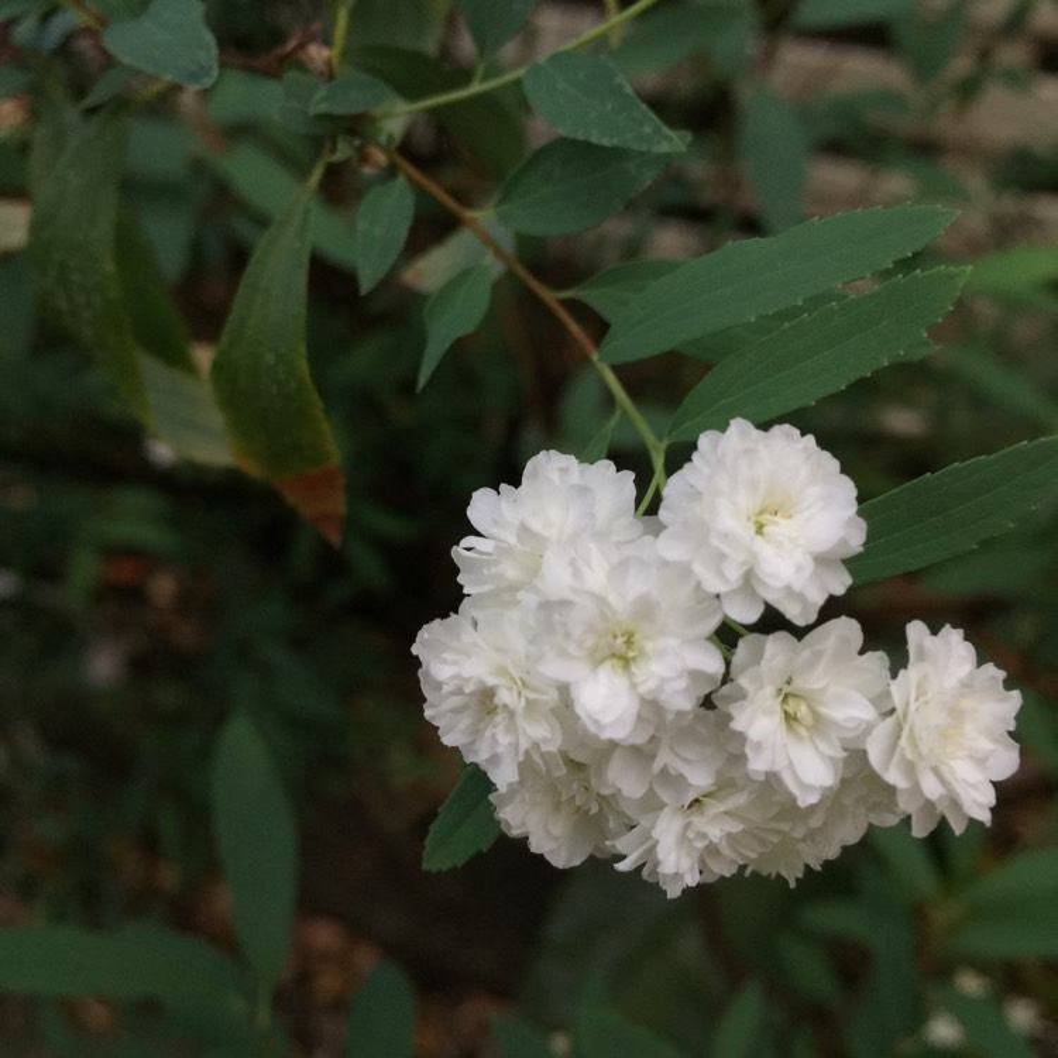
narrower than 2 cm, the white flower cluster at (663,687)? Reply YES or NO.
NO
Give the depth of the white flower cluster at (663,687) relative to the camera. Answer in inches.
4.4 in
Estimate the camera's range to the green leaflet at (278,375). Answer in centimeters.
14.6 cm
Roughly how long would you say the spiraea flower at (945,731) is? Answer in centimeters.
1.5 cm
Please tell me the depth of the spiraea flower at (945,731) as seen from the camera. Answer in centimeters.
11.8 cm
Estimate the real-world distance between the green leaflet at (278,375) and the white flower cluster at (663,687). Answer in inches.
2.1 in
